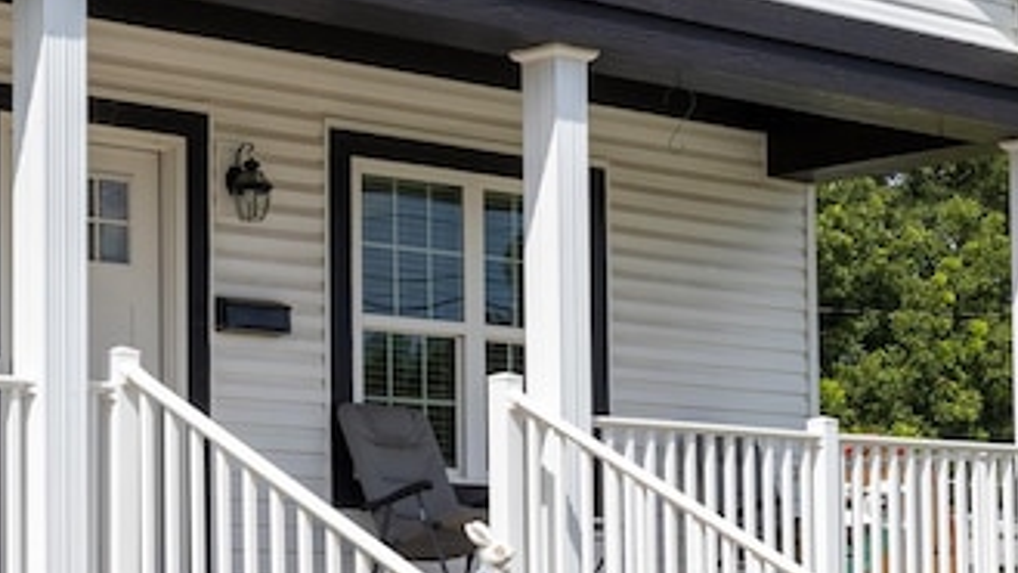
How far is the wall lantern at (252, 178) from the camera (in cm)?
1207.8
